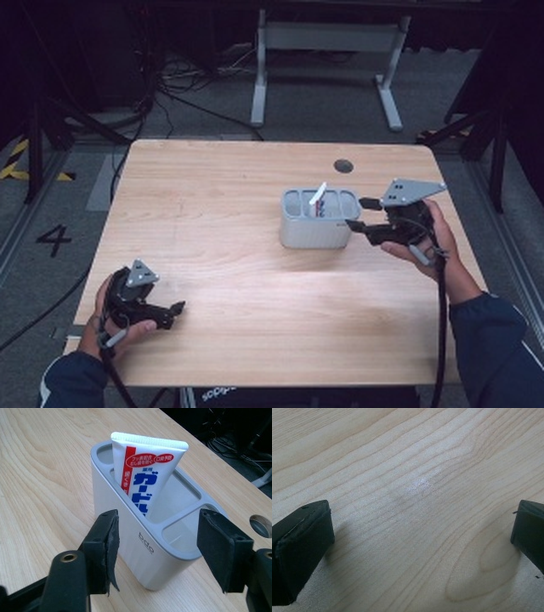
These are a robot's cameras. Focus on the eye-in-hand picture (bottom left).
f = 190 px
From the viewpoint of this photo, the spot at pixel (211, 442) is 1800 mm away.
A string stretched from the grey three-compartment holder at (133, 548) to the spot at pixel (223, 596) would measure 146 mm.
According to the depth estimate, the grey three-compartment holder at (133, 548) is 188 mm from the camera.
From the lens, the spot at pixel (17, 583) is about 209 mm away.
